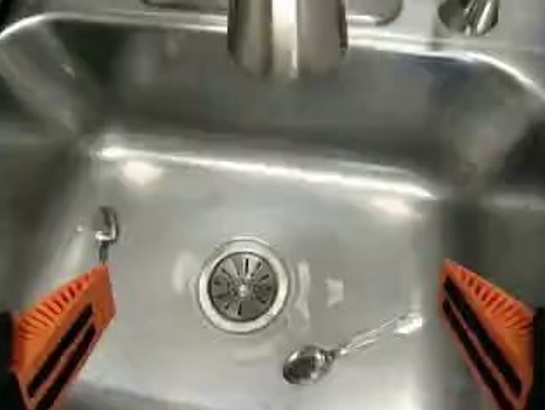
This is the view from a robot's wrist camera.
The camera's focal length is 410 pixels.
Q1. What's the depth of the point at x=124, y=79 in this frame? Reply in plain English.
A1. I'd say 47.4cm.

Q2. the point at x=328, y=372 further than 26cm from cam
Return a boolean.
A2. True

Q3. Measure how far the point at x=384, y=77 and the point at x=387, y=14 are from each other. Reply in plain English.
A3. It's about 5.9cm.

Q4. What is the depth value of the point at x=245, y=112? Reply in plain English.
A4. Close to 50.0cm.

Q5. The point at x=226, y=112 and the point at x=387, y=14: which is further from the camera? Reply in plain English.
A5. The point at x=226, y=112, it's more distant.

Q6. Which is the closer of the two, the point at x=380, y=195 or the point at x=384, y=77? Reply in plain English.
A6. The point at x=384, y=77, it seems.

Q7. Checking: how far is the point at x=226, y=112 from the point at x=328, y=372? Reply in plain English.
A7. About 32.9cm.

